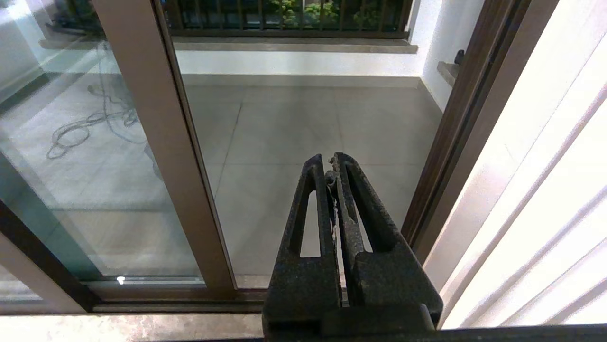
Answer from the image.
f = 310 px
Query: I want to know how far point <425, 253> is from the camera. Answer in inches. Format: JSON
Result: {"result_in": 32.9}
